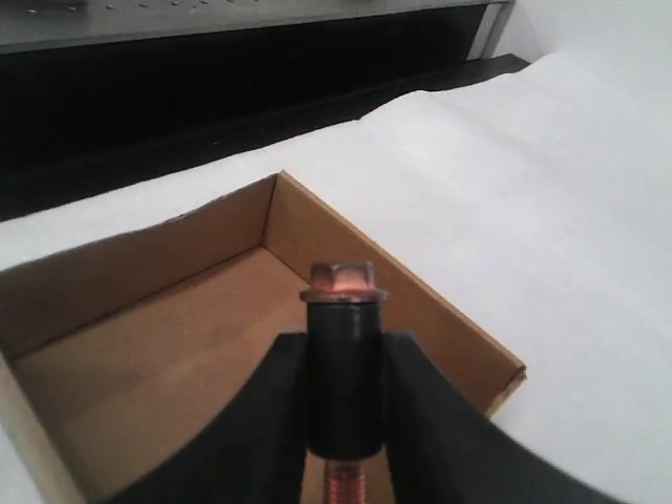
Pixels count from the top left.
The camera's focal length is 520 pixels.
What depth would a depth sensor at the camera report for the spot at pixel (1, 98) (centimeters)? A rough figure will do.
Approx. 29 centimeters.
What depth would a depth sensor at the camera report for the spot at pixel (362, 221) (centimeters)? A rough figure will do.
Approx. 33 centimeters.
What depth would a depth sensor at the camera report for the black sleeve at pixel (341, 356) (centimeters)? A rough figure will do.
Approx. 10 centimeters.
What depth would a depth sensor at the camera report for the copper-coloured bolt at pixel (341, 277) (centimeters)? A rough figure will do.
Approx. 11 centimeters.
